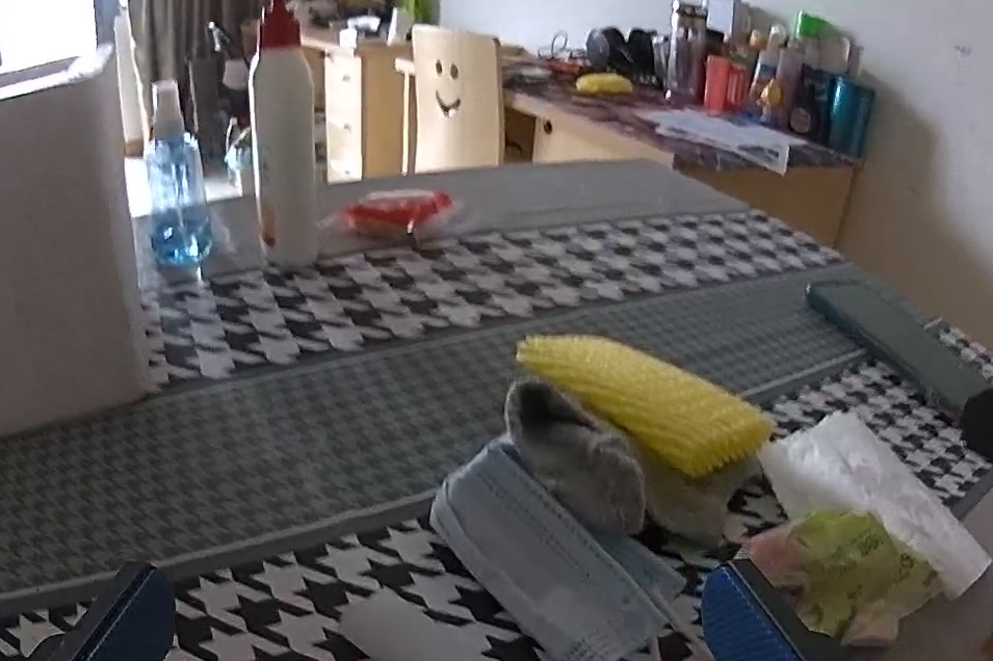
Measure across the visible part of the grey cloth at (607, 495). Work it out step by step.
True size ≈ 3.2 cm
Edge pixels: (595, 529), (630, 438)
Size in pixels = √((630 - 595)² + (529 - 438)²) = 97 px
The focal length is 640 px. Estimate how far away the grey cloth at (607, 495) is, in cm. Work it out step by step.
Depth = focal length × true size / size in pixels = 640 × 3.2 / 97 = 21.1 cm
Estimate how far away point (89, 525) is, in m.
0.23
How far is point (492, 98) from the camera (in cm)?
108.9
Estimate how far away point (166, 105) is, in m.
0.37
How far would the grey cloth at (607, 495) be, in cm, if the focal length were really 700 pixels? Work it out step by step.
Depth = focal length × true size / size in pixels = 700 × 3.2 / 97 = 23.1 cm
